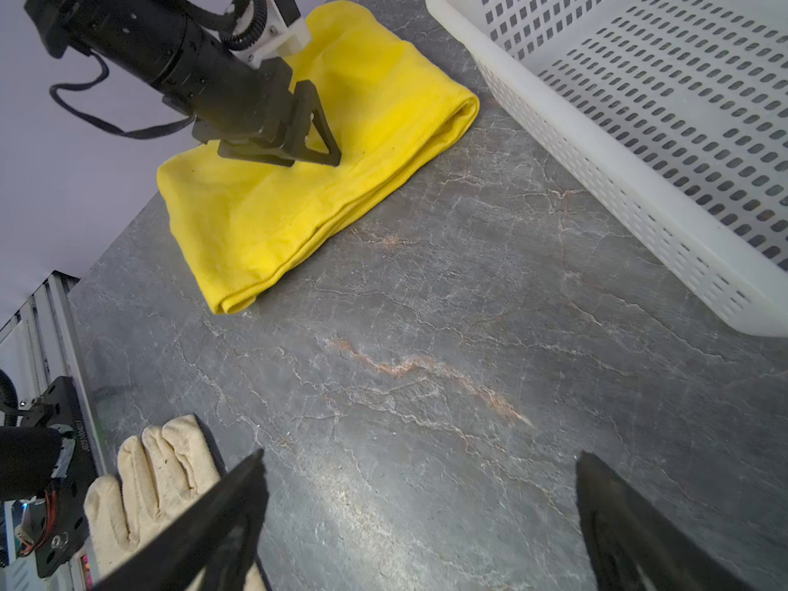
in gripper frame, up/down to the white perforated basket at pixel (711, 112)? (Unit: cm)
8.9 cm up
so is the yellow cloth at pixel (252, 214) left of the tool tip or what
Yes
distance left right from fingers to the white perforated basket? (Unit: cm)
22.2 cm to the right
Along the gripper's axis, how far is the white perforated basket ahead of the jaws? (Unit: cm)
21.8 cm
